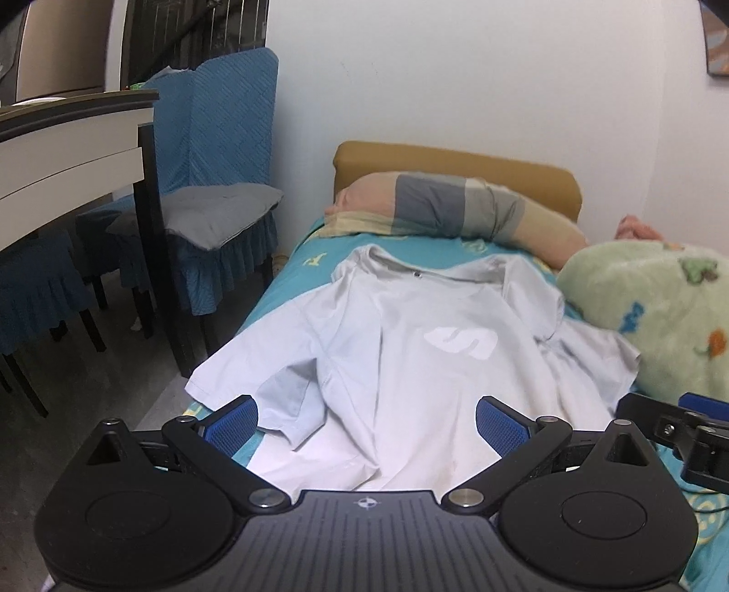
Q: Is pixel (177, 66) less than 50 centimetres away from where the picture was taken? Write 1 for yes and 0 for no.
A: 0
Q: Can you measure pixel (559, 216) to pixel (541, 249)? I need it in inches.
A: 5.7 inches
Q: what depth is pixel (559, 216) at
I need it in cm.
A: 75.7 centimetres
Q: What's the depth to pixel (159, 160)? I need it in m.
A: 1.075 metres
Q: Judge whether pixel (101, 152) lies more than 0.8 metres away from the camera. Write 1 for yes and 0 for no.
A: 0
